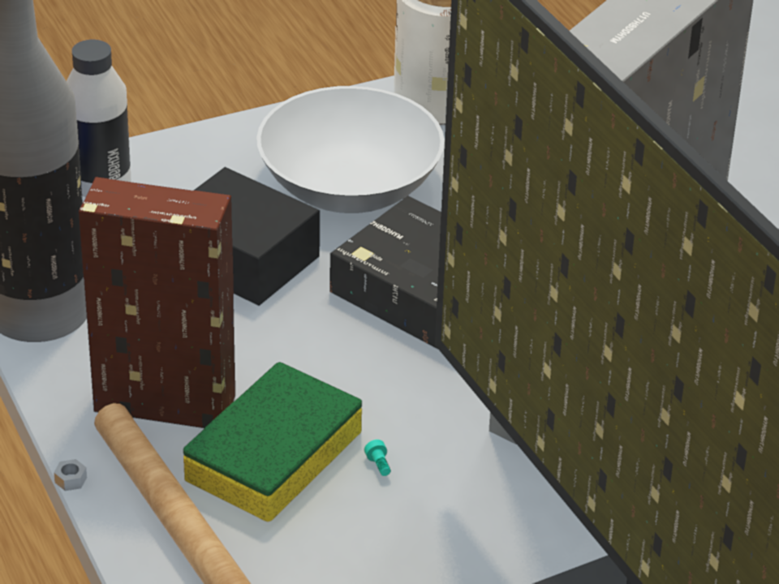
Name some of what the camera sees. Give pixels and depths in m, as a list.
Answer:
- box (159, 300): 1.587 m
- bottle (100, 114): 1.809 m

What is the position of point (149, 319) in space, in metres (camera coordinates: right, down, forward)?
(-0.163, 0.019, 1.599)

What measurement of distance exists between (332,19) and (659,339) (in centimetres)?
197.2

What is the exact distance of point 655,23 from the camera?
4.985ft

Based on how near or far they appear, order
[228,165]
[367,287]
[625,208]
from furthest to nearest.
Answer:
[228,165] → [367,287] → [625,208]

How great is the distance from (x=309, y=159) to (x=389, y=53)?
4.177ft

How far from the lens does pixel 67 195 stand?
1.657m

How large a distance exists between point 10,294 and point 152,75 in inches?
56.16

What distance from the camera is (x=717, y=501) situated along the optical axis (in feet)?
4.214

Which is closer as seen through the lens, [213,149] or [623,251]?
[623,251]

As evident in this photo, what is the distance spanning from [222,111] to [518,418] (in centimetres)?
160.4

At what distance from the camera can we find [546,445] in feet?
4.796

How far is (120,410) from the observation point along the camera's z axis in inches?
64.21

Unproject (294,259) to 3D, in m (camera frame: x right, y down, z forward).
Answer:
(-0.071, -0.025, 1.776)

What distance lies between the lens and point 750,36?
2.063 metres

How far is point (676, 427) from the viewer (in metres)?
1.303

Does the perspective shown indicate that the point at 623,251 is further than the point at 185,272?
No

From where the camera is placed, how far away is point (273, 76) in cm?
309.8
